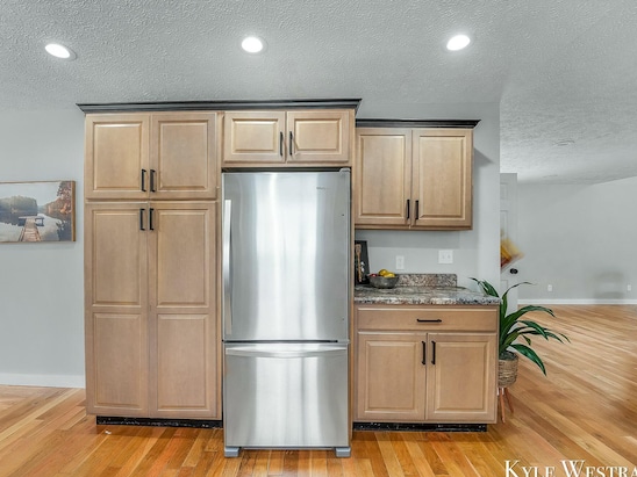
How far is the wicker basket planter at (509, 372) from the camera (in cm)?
254.7
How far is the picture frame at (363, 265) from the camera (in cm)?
287.1
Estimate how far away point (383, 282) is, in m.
2.68
